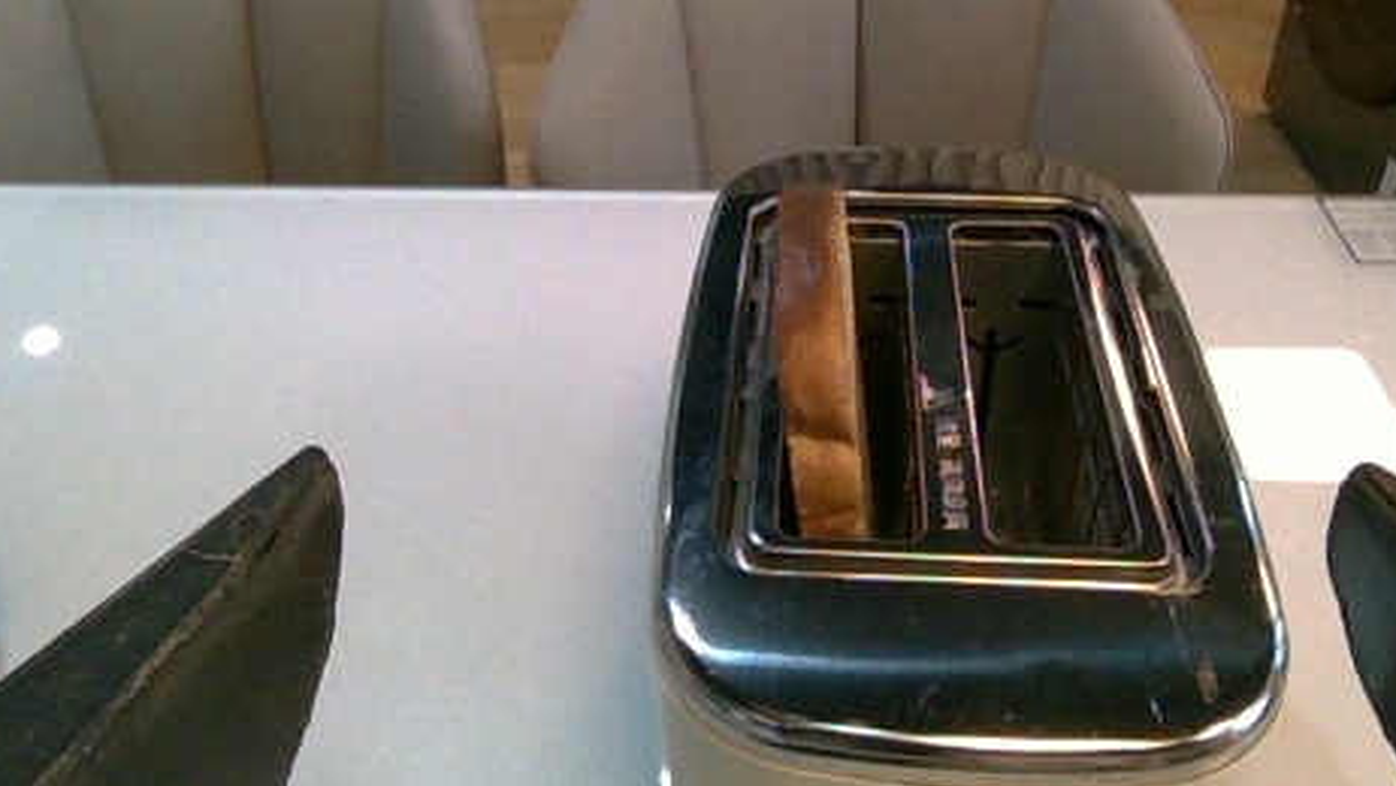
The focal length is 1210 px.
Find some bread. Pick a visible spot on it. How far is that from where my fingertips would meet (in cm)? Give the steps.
Where the fingertips would meet: at (827, 499), depth ~ 10.0 cm
Bread: at (826, 418), depth ~ 30.5 cm
Ahead = object depth - fingertip depth = 30.5 - 10.0 = 20.5 cm
Right of the fingertips ~ 1.6 cm
Down from the fingertips ~ 2.6 cm
Distance = sqrt(ahead**2 + right**2 + down**2) = sqrt(20.5**2 + 1.6**2 + 2.6**2) = 20.7 cm
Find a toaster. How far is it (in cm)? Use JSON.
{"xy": [965, 721], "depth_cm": 25.4}
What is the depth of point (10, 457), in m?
0.581
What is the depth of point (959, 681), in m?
0.258
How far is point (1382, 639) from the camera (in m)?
0.093
